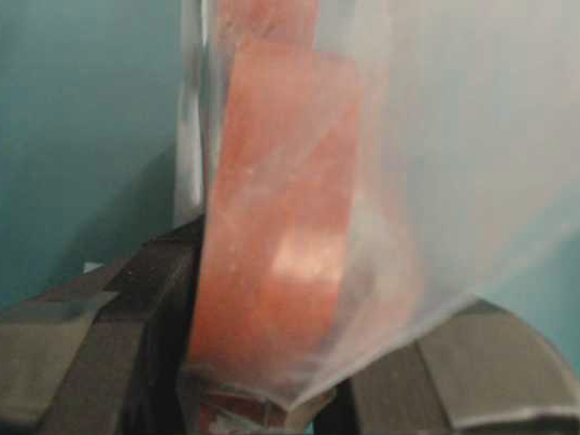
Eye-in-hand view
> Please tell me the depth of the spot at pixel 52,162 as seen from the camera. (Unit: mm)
190
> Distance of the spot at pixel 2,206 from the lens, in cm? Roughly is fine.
18
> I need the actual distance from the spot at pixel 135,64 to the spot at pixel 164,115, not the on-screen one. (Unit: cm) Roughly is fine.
2
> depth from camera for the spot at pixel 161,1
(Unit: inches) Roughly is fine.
9
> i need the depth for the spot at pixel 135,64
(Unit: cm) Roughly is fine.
21
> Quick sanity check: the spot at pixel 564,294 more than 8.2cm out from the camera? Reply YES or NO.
YES
